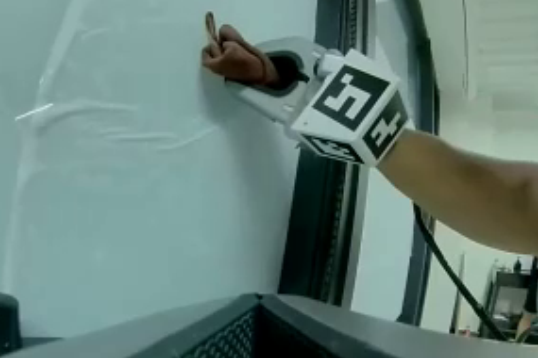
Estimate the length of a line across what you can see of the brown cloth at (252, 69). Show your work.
True span ≈ 9.3 cm
Edge pixels: (210, 41), (276, 85)
Span in the image = √((276 - 210)² + (85 - 41)²) = 79 px
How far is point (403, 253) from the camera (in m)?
1.513
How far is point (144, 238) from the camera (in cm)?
26.8
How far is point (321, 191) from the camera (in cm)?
46.5
